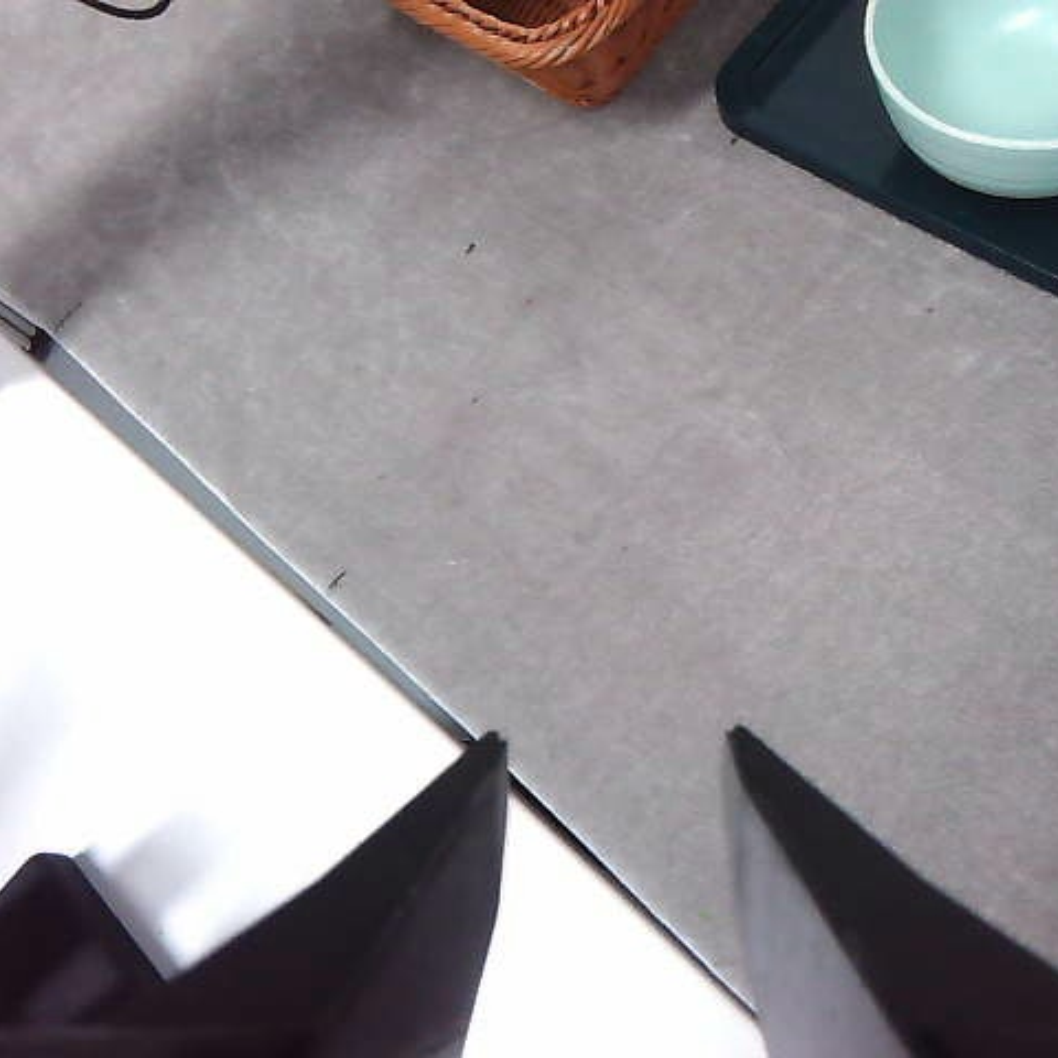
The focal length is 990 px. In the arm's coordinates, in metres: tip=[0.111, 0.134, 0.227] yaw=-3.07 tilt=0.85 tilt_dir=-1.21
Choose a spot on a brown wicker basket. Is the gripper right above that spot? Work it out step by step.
Brown wicker basket: pixel (580, 49)
Going straight down, the gripper lands at: (818, 901)
Offset right in the image ≈ -0.059 m
Offset up in the image ≈ 0.304 m
Image right, in the arm's axes = (cos(yaw), sin(yaw)) = (cos(-3.07), sin(-3.07)) = (-0.997, -0.072)
Image up, in the arm's axes = (-sin(yaw), cos(yaw)) = (0.072, -0.997)
Move = offset right · image right + offset up · image up = -0.059 · (-0.997, -0.072) + 0.304 · (0.072, -0.997) = (0.081, -0.299) m
New position = tip + move = (0.111, 0.134) + (0.081, -0.299) = (0.192, -0.165) m
Length of the move = √(0.081² + (-0.299)²) = 0.310 m
Lined up (within 0.02 m)? 0.310 ≥ 0.02, so no
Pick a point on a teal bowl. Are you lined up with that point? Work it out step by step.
Teal bowl: pixel (1021, 98)
Going straight down, the gripper lands at: (818, 901)
Offset right in the image ≈ 0.101 m
Offset up in the image ≈ 0.291 m
Image right, in the arm's axes = (cos(yaw), sin(yaw)) = (cos(-3.07), sin(-3.07)) = (-0.997, -0.072)
Image up, in the arm's axes = (-sin(yaw), cos(yaw)) = (0.072, -0.997)
Move = offset right · image right + offset up · image up = 0.101 · (-0.997, -0.072) + 0.291 · (0.072, -0.997) = (-0.080, -0.297) m
New position = tip + move = (0.111, 0.134) + (-0.080, -0.297) = (0.031, -0.163) m
Length of the move = √((-0.080)² + (-0.297)²) = 0.308 m
Lined up (within 0.02 m)? 0.308 ≥ 0.02, so no
